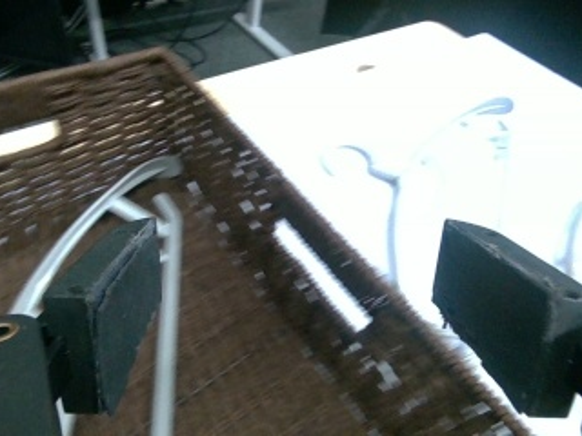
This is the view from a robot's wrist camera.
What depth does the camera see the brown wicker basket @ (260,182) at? Its depth is about 23.8 centimeters.
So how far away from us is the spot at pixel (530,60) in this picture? Its depth is about 64.3 centimeters.
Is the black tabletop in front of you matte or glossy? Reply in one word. White
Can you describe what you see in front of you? A brown woven basket sits on a brightly lit white table, with a pale, hanger-like object inside it. Another pale, hanger-like object lies on the table beyond the basket. My dark gripper fingers are in the foreground, and the floor behind the table is dark with some cables on it.
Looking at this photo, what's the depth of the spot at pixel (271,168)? Around 22.3 centimeters.
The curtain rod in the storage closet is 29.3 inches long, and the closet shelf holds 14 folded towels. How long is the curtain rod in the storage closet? The curtain rod in the storage closet is 29.3 inches long.
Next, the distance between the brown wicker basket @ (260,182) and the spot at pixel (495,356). 17.5 centimeters
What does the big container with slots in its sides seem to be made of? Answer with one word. Wicker
